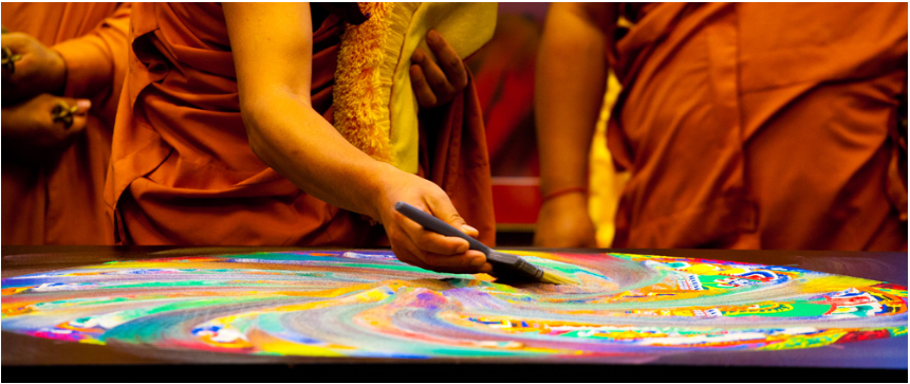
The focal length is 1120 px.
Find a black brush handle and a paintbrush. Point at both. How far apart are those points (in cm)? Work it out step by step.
Black brush handle: at (438, 225), depth ~ 111.9 cm
Paintbrush: at (495, 258), depth ~ 113.5 cm
Gap in the image plane ~ 6.7 cm
Depth gap = 113.5 - 111.9 = 1.6 cm
Distance = sqrt(gap in the image plane**2 + depth gap**2) = sqrt(6.7**2 + 1.6**2) = 6.9 cm
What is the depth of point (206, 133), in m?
1.458
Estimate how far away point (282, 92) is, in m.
1.280
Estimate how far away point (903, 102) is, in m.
1.690
